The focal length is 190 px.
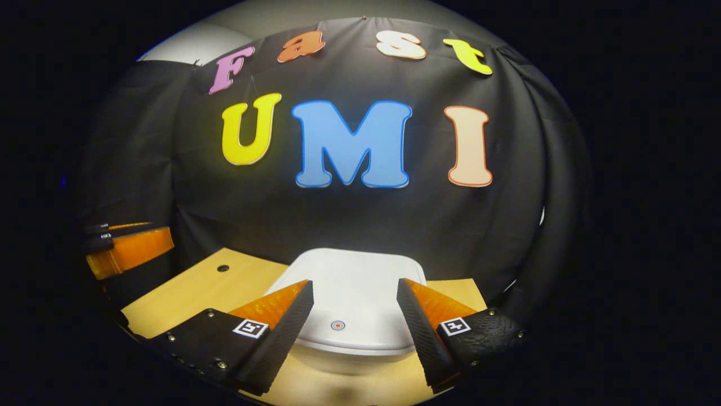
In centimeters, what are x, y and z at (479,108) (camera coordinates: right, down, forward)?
(41.3, -37.5, 41.2)

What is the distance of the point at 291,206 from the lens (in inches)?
22.11

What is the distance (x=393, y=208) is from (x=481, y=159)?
35.4 centimetres

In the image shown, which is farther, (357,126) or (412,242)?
(412,242)

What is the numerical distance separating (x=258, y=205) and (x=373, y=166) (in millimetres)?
422

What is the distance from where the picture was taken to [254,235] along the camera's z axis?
61.8cm

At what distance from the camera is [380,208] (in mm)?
538

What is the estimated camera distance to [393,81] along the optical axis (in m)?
0.421

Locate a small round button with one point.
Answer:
[337, 325]

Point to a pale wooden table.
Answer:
[203,287]

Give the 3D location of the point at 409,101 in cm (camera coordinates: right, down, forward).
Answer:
(15.9, -35.7, 43.9)

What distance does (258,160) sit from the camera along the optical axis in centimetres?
53.0

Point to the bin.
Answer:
[354, 352]

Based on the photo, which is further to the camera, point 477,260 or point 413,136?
point 477,260

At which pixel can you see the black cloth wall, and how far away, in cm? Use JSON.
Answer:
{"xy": [349, 220], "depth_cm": 55.5}

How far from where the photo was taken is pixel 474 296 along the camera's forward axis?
1.548 feet

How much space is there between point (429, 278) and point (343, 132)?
65.4cm

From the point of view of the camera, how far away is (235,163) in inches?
21.24

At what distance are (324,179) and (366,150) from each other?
6.08 inches

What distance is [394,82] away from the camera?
42.1cm
